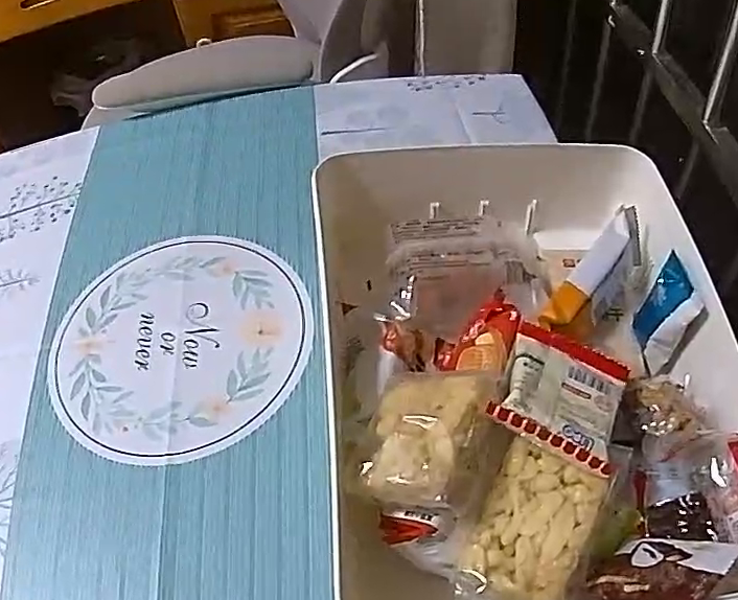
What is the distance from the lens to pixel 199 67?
657 millimetres

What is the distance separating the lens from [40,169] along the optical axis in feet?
2.04

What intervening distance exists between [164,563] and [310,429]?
130 mm

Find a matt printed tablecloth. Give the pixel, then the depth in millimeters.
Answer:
(164, 587), 349 millimeters

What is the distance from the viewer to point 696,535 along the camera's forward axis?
30.0 centimetres

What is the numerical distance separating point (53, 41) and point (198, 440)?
5.259 ft

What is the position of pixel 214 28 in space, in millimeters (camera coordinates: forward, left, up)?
(1212, 286, 574)

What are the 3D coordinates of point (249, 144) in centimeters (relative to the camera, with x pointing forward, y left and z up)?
(60.3, 10.9, 15.4)

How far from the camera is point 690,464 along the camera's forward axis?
1.090 feet

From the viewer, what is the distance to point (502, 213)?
0.49m

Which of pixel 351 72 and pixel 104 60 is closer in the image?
pixel 351 72

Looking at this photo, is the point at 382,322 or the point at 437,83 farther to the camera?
the point at 437,83

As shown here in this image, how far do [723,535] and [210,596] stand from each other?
308 millimetres

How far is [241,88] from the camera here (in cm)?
65.7

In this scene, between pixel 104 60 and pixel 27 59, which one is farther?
pixel 104 60

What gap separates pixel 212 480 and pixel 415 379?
0.15m

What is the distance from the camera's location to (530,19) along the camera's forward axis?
0.88 meters

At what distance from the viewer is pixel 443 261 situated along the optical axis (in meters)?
0.42

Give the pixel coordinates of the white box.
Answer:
[540,399]
